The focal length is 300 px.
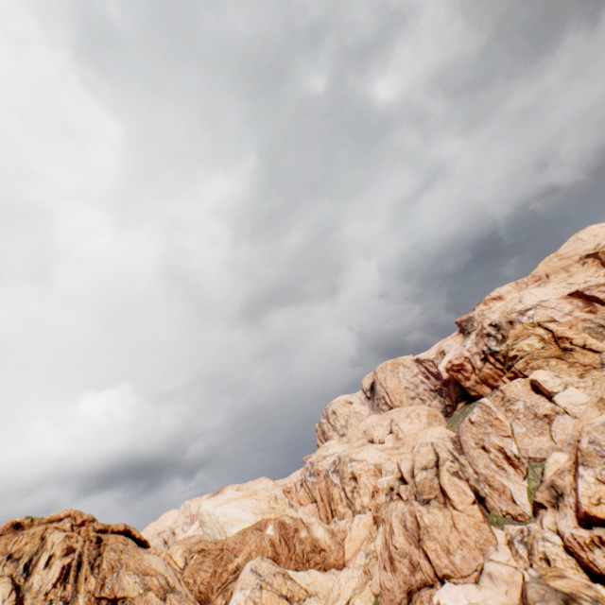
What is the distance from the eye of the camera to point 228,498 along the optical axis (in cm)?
6062

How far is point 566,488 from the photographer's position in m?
19.9

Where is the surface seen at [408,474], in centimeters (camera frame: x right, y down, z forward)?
(1067, 1721, 3034)

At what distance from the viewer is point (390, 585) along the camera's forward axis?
25.7 meters

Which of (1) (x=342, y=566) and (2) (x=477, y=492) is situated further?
(1) (x=342, y=566)

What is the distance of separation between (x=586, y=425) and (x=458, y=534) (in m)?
12.4

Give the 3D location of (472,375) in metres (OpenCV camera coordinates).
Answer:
(44.45, 19.19, 79.25)

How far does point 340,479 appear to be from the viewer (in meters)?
71.6

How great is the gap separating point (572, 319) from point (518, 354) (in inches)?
223

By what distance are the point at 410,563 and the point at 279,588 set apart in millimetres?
22537

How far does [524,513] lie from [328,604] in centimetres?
2621

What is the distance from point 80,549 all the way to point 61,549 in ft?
9.35

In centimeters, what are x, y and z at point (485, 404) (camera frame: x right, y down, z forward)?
(1658, 921, 2742)

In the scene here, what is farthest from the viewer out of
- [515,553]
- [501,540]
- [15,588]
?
[15,588]

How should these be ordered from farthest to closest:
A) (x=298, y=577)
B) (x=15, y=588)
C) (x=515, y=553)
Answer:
(x=298, y=577) → (x=15, y=588) → (x=515, y=553)

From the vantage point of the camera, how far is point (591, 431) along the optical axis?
19156 mm

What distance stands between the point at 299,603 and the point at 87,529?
28.9 metres

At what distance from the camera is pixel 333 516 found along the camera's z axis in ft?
228

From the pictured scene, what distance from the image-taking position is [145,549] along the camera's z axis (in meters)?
43.9

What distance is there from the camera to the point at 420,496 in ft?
89.2

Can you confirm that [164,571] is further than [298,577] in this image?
No

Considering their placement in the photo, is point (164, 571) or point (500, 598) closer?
point (500, 598)

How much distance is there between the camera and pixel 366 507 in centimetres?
6531
